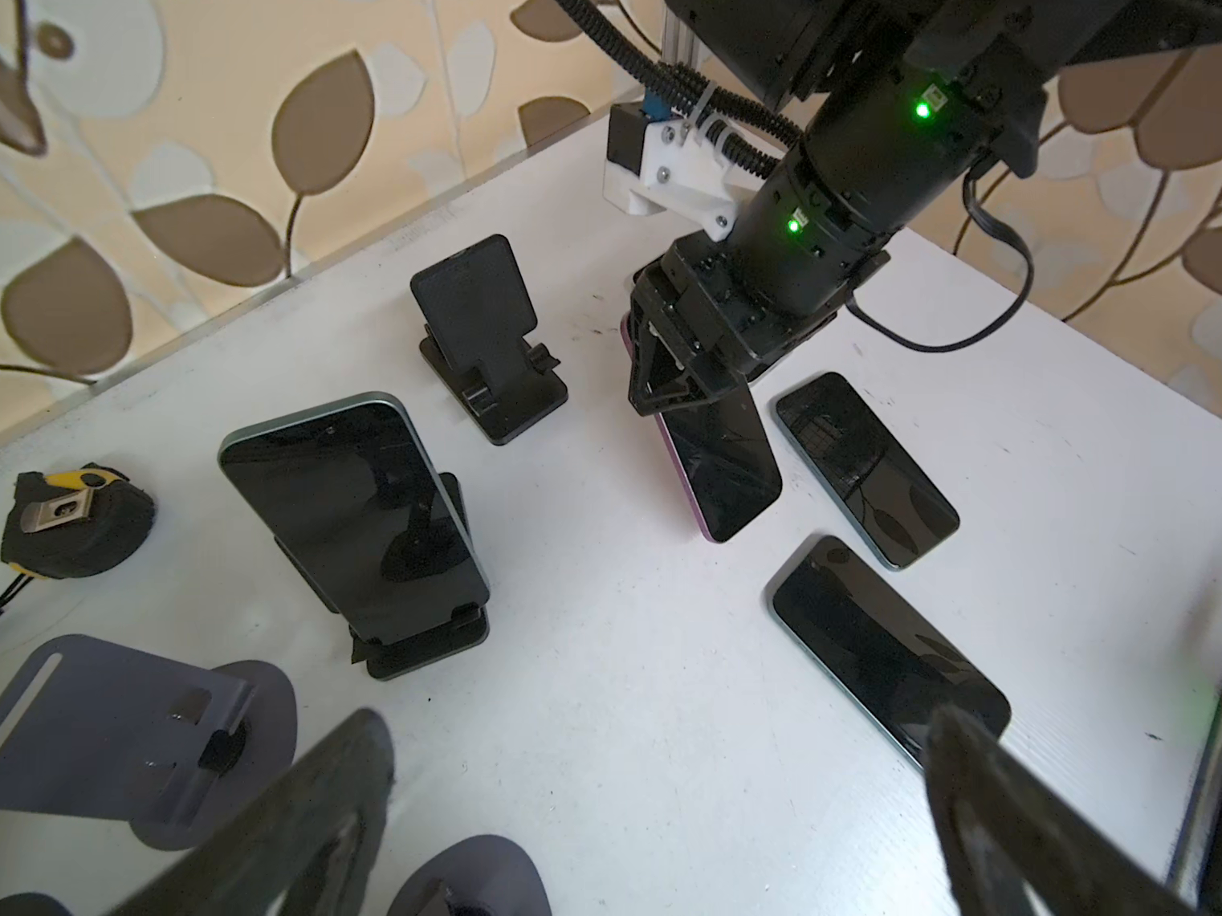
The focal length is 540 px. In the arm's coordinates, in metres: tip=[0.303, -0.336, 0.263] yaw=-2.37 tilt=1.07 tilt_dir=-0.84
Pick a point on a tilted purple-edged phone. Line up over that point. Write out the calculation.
Tilted purple-edged phone: at (726, 462)
Spot straight below the gripper: (624, 803)
Offset right in the image ≈ 0.060 m
Offset up in the image ≈ 0.169 m
Image right, in the arm's axes = (cos(yaw), sin(yaw)) = (cos(-2.37), sin(-2.37)) = (-0.717, -0.697)
Image up, in the arm's axes = (-sin(yaw), cos(yaw)) = (0.697, -0.717)
Move = offset right × image right + offset up × image up = 0.060 × (-0.717, -0.697) + 0.169 × (0.697, -0.717) = (0.075, -0.163) m
New position = tip + move = (0.303, -0.336) + (0.075, -0.163) = (0.378, -0.499) m
Length of the move = √(0.075² + (-0.163)²) = 0.179 m
Lined up to begin with (within 0.02 m)? 0.179 ≥ 0.02, so no
